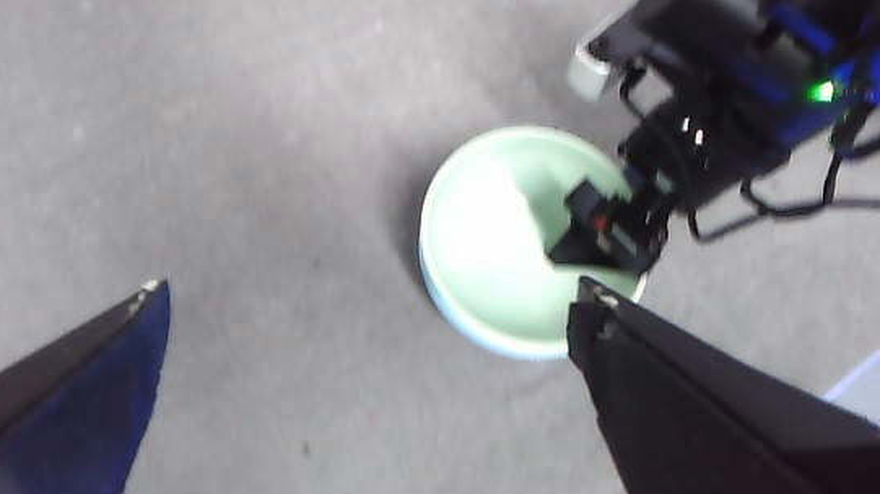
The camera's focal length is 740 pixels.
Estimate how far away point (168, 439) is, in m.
0.460
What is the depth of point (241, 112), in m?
0.582
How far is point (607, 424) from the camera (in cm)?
11.6
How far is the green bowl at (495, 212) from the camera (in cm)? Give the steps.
Actual span ≈ 15.8 cm
Edge pixels: (507, 129), (548, 358)
Span in pixels = √((548 - 507)² + (358 - 129)²) = 233 px
Depth = focal length × actual span / span in pixels = 740 × 15.8 / 233 = 50.2 cm
